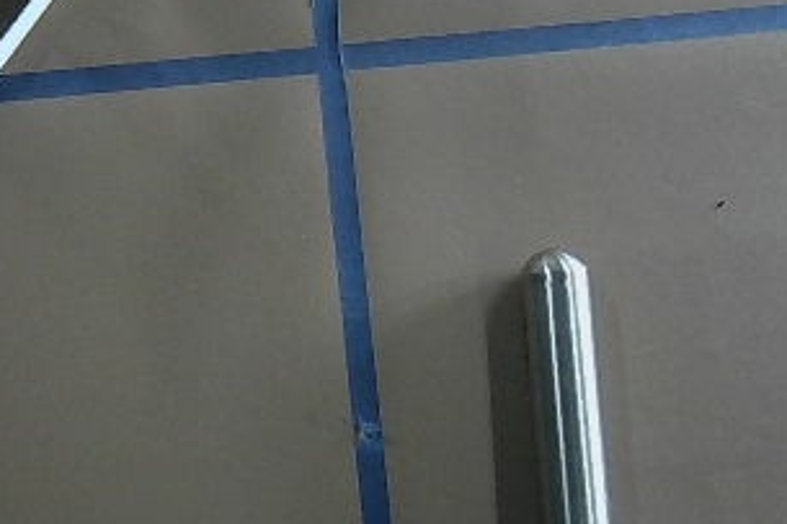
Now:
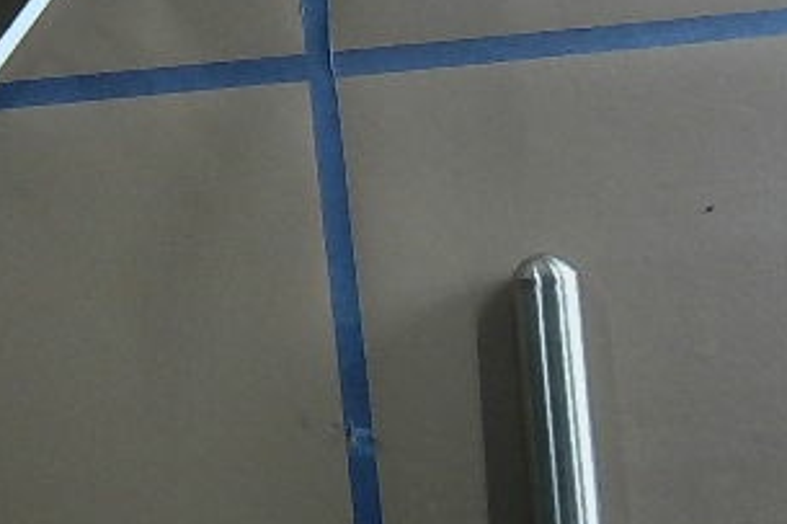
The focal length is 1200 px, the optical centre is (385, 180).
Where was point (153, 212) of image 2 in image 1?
[161, 206]
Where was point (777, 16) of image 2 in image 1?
out of view
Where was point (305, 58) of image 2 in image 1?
[315, 50]
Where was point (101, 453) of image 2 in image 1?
[109, 447]
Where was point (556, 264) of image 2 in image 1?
[566, 259]
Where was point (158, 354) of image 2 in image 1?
[166, 348]
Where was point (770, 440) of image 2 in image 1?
[780, 436]
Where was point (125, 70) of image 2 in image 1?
[133, 63]
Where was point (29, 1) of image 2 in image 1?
out of view
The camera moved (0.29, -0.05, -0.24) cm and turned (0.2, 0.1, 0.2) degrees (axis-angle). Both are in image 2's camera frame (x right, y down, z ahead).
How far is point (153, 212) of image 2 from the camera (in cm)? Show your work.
Same point in image 1: (161, 206)
Lens distortion: small
Corrected for the turn = (161, 206) rotated by (-0.2, -0.1, -0.2) degrees = (159, 211)
Disparity in x = 159 - 153 = 6 px, too small to triangulate
Depth: about 42.5 cm
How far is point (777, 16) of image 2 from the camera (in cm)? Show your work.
Same point in image 1: out of view, so can't triangulate
Depth: about 44.8 cm
